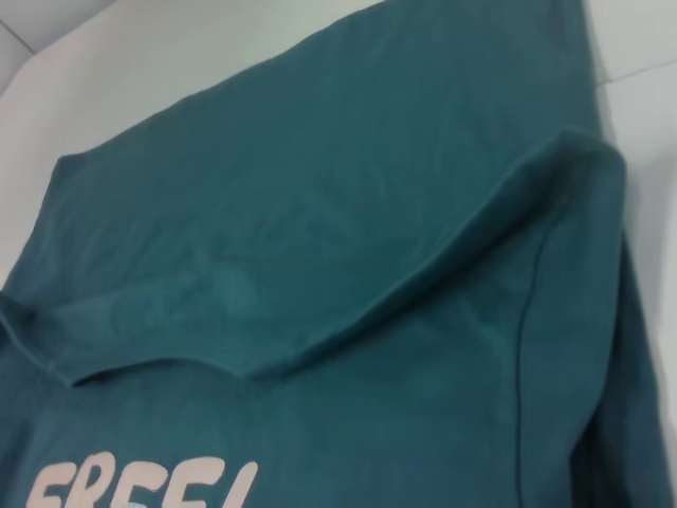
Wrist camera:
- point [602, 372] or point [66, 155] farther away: point [66, 155]
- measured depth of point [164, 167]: 21.8 inches
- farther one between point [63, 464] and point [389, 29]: point [389, 29]
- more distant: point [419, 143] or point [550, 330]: point [419, 143]
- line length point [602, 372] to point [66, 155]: 25.2 inches
